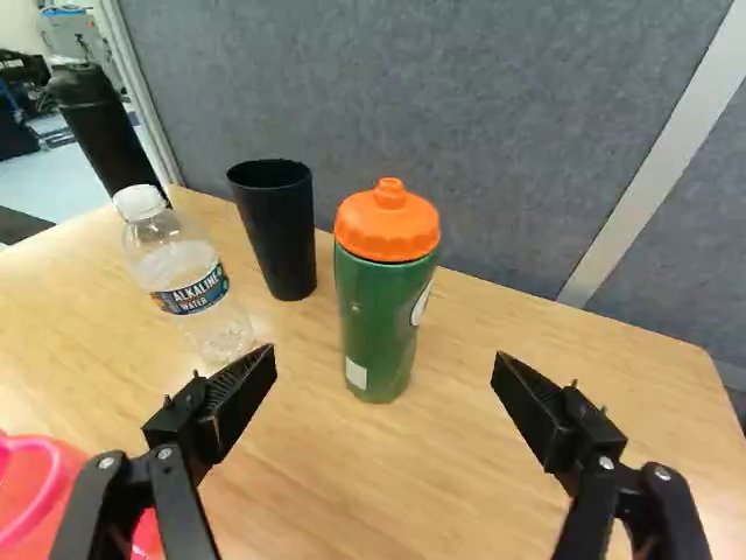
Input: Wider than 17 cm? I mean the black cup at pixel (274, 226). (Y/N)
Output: N
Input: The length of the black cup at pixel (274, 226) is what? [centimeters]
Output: Somewhere around 17.4 cm.
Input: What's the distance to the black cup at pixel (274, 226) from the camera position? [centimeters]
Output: It's roughly 30.5 cm from the lens.
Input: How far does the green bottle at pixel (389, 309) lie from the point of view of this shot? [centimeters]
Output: I'd say 19.3 cm.
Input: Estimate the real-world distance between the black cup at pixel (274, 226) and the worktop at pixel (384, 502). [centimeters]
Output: Somewhere around 28.4 cm.
